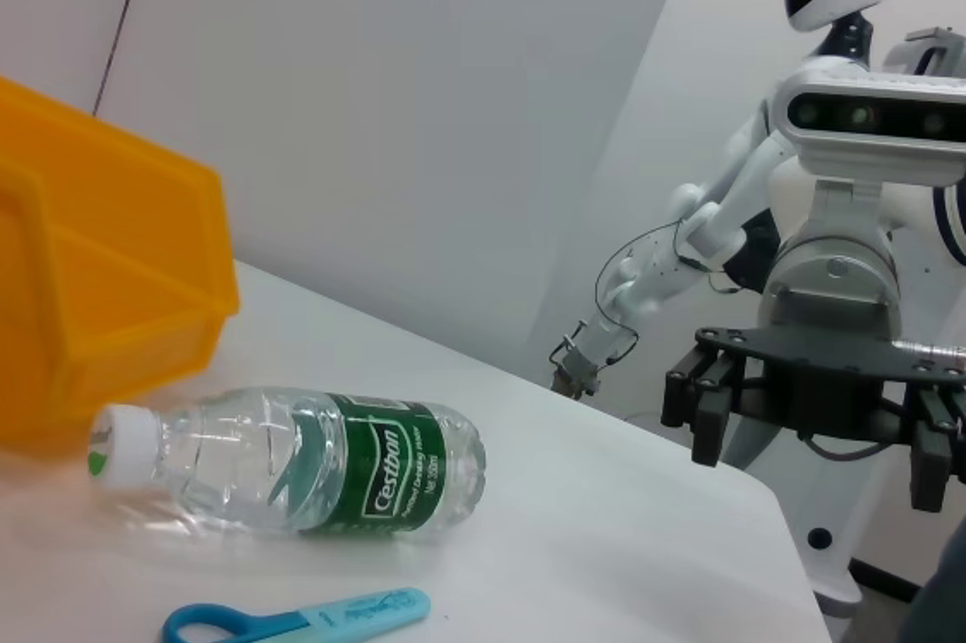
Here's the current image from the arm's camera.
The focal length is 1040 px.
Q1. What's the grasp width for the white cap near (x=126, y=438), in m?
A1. 0.027 m

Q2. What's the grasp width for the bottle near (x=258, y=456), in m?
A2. 0.059 m

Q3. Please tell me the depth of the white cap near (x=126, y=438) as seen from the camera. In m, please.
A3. 0.406 m

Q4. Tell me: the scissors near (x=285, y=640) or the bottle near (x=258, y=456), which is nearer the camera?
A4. the scissors

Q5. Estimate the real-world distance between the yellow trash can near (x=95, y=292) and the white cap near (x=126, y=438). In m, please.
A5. 0.161 m

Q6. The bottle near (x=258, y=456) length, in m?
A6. 0.181 m

